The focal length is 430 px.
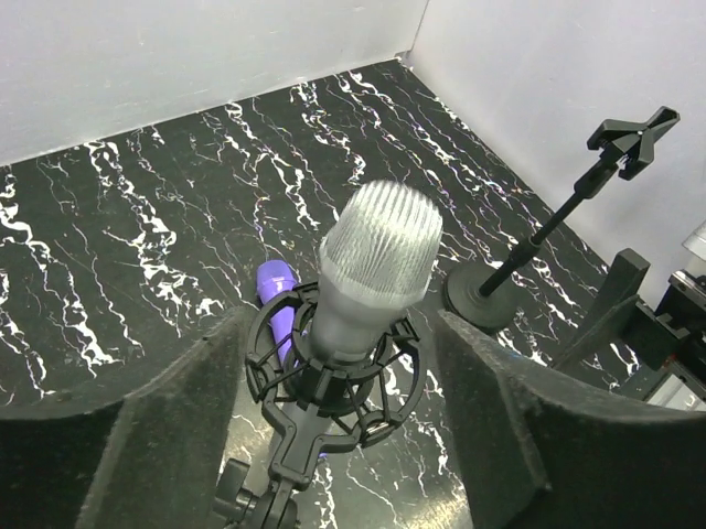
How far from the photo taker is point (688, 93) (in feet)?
1.789

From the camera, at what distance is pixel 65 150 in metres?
0.608

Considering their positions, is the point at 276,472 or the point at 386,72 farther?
the point at 386,72

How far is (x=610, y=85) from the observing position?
610 mm

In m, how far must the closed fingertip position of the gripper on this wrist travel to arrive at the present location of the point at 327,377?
0.170

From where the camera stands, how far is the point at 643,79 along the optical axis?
1.891 feet

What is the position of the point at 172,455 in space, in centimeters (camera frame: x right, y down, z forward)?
(-3.5, 3.9, 8.8)

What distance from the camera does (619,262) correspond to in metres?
0.318

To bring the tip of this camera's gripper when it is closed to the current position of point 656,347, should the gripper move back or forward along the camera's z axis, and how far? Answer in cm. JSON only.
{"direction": "forward", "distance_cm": 18.3}

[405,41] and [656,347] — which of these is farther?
[405,41]

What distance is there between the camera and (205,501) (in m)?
0.111

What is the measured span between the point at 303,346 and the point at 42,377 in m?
0.328

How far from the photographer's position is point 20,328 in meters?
0.475

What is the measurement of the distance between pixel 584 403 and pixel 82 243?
603mm

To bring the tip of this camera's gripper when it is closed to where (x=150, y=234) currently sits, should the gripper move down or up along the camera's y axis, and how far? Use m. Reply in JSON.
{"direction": "up", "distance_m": 0.063}

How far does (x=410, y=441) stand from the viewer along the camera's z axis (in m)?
0.498

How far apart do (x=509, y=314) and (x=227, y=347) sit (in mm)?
537

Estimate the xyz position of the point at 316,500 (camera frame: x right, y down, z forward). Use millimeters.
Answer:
(-30, 243, 448)

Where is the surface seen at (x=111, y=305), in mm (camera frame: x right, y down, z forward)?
(-276, 45, 509)

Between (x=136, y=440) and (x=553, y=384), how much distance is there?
0.254 ft

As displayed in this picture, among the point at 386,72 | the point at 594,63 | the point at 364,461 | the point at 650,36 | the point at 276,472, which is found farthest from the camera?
the point at 386,72

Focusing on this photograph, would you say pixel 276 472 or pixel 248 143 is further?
pixel 248 143

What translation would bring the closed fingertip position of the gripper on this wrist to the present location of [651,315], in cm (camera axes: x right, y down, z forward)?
(23.9, 1.9, 18.1)

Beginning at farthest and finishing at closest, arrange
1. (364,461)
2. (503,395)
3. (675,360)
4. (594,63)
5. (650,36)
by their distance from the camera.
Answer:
(594,63)
(650,36)
(364,461)
(675,360)
(503,395)

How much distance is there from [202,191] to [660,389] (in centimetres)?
70.9

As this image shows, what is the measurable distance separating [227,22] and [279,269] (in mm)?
377

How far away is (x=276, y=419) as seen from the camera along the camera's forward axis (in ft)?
1.035
